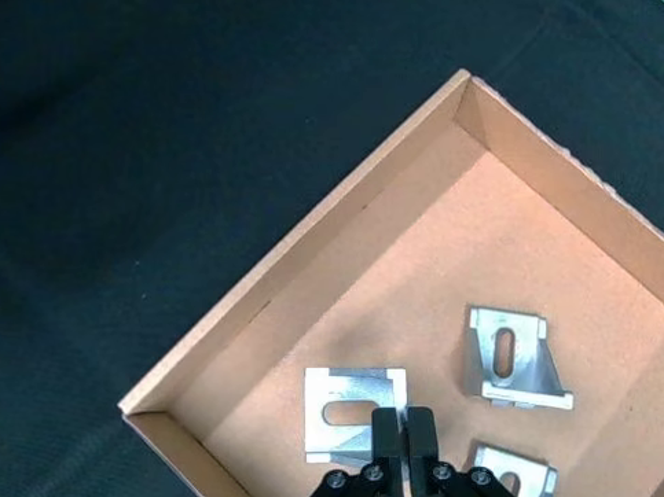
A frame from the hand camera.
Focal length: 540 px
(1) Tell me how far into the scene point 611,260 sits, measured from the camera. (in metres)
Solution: about 0.255 metres
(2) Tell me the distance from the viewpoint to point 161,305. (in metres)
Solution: about 0.253 metres
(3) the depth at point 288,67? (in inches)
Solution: about 11.0 inches
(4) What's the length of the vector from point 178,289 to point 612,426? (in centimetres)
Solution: about 20.7 centimetres
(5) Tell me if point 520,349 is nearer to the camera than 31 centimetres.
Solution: yes
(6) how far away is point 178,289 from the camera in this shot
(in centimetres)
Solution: about 25.4 centimetres
